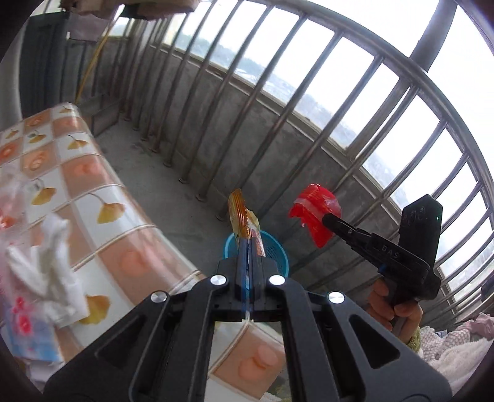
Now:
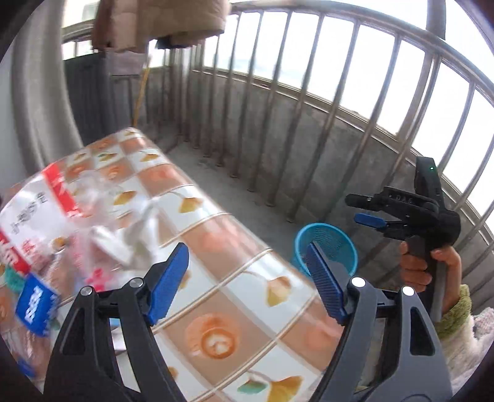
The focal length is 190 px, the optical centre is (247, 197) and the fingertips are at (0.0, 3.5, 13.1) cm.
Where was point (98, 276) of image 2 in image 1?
[21, 306]
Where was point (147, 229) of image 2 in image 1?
[57, 260]
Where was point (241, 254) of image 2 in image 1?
[166, 279]
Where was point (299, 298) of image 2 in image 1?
[231, 329]
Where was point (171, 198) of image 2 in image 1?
[90, 202]
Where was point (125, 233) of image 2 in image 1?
[39, 256]
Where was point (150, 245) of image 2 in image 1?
[62, 277]
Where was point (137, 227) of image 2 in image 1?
[49, 254]
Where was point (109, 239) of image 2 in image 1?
[24, 265]
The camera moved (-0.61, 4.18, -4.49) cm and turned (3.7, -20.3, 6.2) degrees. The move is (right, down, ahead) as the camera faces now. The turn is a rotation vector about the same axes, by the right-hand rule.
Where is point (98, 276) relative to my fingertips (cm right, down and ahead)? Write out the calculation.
Match in image 1: (21, 306)
Lens distortion: too large to triangulate
Depth ≈ 15.3 cm
Right of the camera ≈ -17.1 cm
Down from the camera ≈ 9.1 cm
From the fingertips = (right, down, depth) - fingertips = (-17.1, 9.1, 15.3) - (0.0, 3.5, 13.1) = (-17.1, 5.6, 2.2) cm
Would closing now pinch that exact spot? no
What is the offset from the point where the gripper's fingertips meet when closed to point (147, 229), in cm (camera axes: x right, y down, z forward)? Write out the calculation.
Match in image 1: (57, 260)
Lens distortion: too large to triangulate
Depth ≈ 19.3 cm
Right of the camera ≈ -11.5 cm
Down from the camera ≈ 3.8 cm
From the fingertips = (right, down, depth) - fingertips = (-11.5, 3.8, 19.3) - (0.0, 3.5, 13.1) = (-11.5, 0.3, 6.2) cm
Would closing now pinch that exact spot? no
